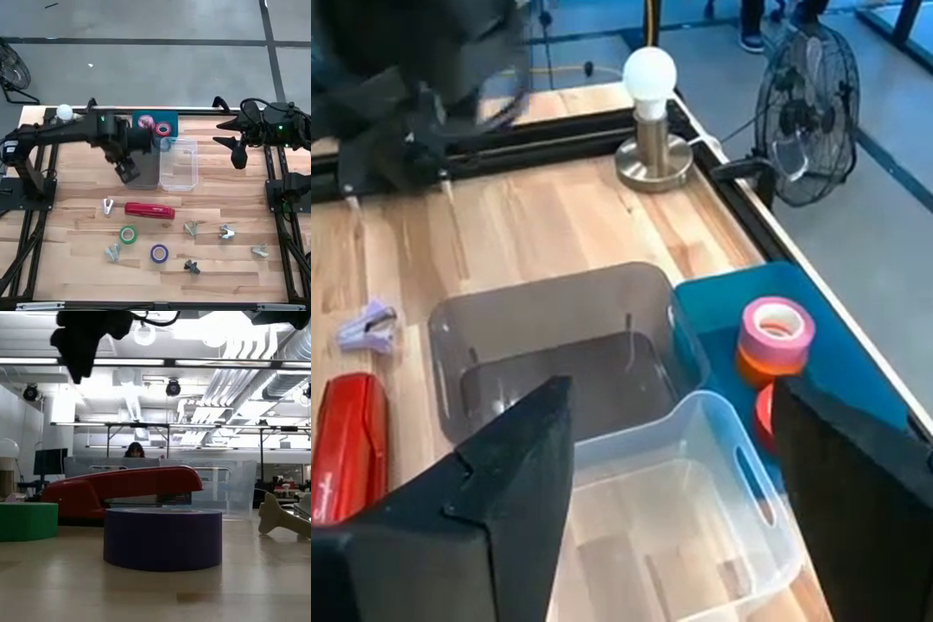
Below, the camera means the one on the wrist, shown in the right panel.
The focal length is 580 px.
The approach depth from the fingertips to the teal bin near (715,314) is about 41 cm.
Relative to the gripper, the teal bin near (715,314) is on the right.
